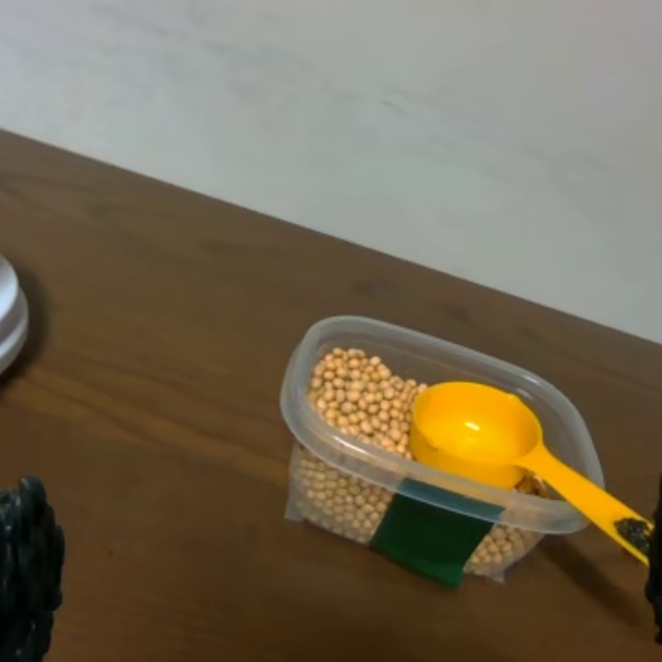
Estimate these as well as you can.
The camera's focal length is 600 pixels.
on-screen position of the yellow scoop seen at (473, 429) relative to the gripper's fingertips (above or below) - above
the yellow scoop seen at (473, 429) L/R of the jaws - right
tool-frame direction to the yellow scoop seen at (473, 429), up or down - down
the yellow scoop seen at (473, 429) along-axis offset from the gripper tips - 18.8 centimetres
